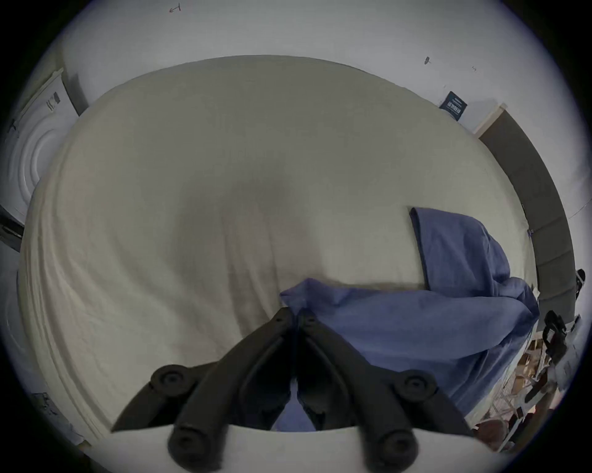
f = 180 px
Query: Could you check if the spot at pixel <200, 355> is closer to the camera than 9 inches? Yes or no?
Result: Yes
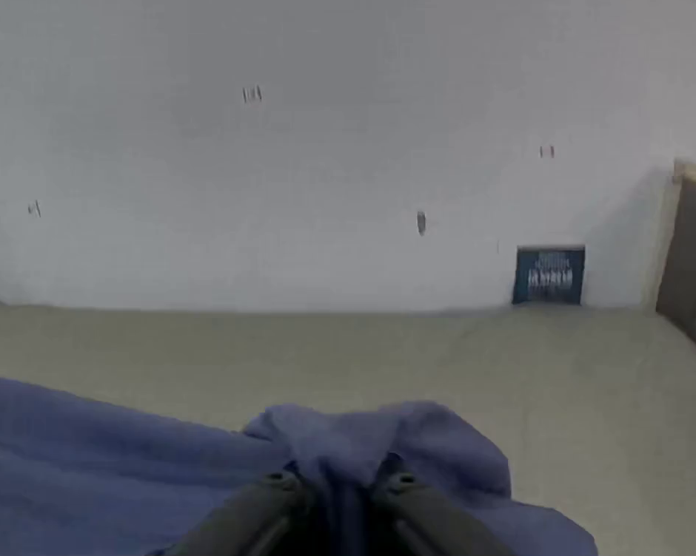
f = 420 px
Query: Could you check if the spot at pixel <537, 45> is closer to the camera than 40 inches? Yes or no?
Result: Yes
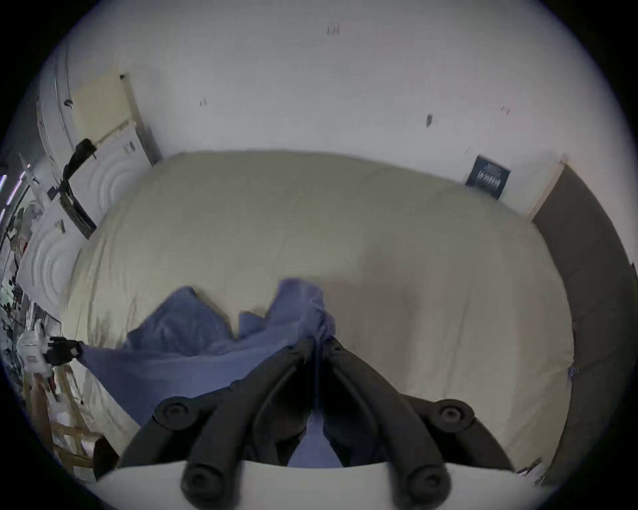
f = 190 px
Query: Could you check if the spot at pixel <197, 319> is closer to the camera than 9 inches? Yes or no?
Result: No
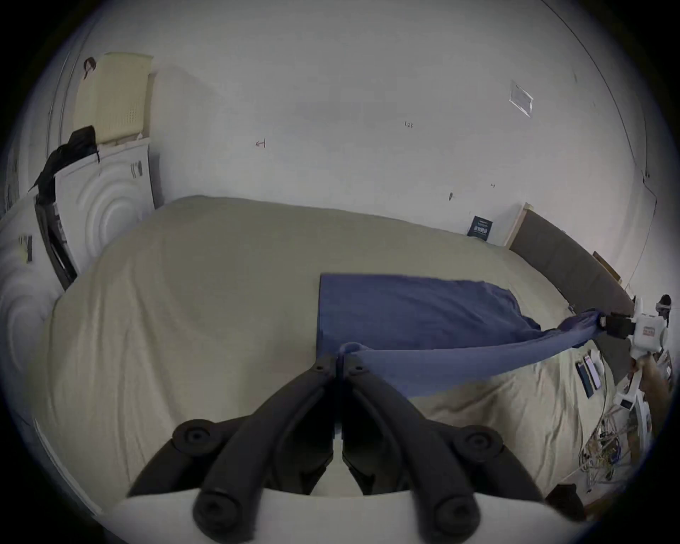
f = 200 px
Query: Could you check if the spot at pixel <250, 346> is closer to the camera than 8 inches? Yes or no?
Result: No
